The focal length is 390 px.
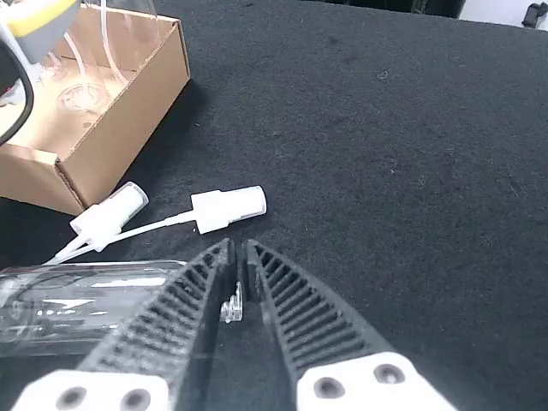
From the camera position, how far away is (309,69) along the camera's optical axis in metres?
0.318

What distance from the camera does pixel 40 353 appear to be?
0.179m

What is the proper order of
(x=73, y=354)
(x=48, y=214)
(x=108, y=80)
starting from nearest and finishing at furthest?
(x=73, y=354), (x=48, y=214), (x=108, y=80)

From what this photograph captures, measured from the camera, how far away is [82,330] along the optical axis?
0.590 ft

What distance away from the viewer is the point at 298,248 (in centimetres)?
22.0

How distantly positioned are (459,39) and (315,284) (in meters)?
0.321

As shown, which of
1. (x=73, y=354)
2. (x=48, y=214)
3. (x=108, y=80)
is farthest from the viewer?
(x=108, y=80)

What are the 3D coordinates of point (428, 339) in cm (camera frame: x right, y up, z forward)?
(7.2, -6.5, 19.0)

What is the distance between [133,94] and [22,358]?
15.7 cm

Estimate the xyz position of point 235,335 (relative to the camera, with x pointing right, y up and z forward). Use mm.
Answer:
(-22, -64, 192)

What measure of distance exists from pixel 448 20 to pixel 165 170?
0.964ft

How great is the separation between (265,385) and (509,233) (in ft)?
0.530

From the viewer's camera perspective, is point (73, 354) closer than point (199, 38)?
Yes

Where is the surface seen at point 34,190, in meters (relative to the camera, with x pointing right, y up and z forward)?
(-0.140, 0.009, 0.221)

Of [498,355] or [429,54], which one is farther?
[429,54]

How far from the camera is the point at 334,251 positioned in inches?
8.61

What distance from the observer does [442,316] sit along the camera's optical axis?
0.196m

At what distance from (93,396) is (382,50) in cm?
33.4

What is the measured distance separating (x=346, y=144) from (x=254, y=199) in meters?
0.084

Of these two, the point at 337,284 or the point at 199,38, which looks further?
the point at 199,38

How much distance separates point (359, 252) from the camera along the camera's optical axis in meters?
0.219

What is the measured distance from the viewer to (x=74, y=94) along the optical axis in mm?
299

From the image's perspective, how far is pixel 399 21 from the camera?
359 millimetres
